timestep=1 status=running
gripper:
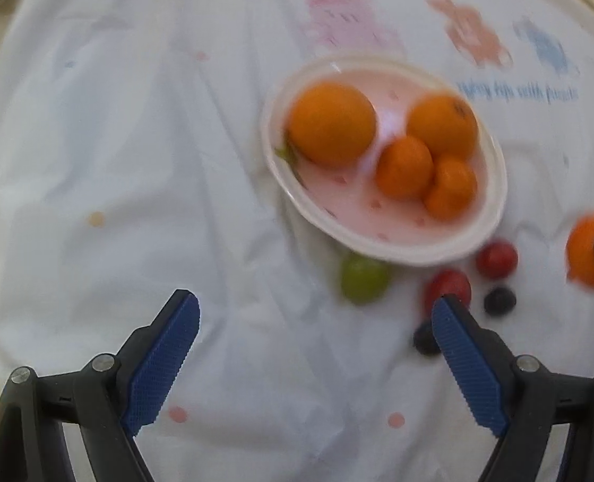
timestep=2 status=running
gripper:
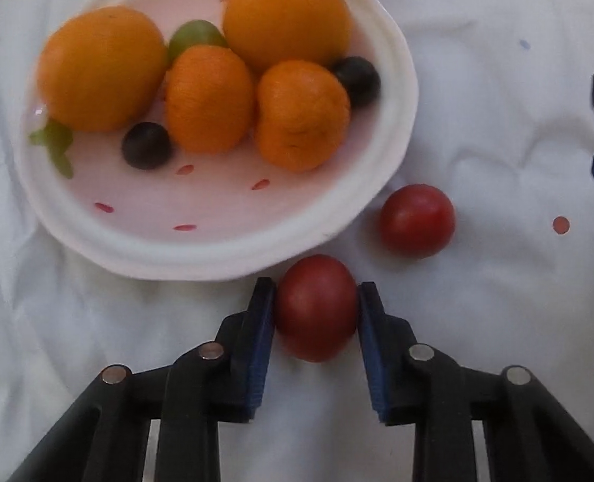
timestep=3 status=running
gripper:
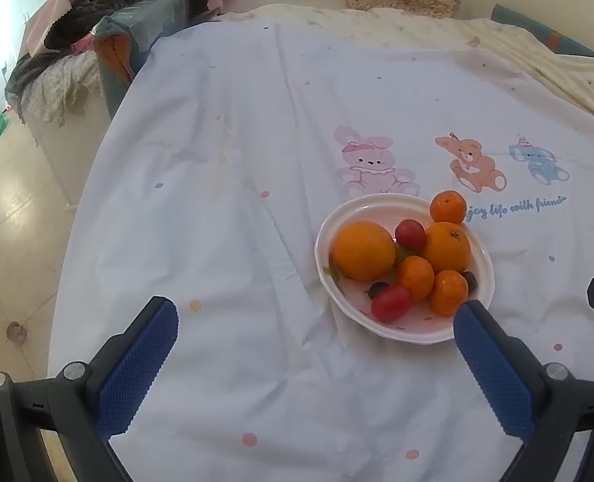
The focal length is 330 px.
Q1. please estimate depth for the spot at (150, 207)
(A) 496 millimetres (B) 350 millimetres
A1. (B)

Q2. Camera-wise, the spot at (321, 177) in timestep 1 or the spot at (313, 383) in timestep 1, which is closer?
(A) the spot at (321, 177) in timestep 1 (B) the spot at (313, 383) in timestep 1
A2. (B)

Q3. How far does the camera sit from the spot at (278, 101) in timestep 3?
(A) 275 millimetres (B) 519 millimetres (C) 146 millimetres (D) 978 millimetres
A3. (B)

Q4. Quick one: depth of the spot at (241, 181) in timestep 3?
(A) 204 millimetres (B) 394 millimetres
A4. (B)

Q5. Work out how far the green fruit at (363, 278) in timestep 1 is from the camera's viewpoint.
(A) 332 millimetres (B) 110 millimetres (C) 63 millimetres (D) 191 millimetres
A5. (D)

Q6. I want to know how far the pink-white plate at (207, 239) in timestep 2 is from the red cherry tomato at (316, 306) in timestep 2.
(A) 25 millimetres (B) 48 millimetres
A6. (B)

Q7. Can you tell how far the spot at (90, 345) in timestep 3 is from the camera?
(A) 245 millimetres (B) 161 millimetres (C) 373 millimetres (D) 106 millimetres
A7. (A)

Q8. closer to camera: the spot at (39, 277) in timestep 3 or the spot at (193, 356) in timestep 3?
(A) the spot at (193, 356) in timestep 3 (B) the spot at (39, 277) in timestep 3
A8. (A)

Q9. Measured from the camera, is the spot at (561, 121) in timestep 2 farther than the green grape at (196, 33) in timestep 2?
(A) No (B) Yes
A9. (B)

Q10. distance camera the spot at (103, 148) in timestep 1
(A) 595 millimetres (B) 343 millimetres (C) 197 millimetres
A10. (C)

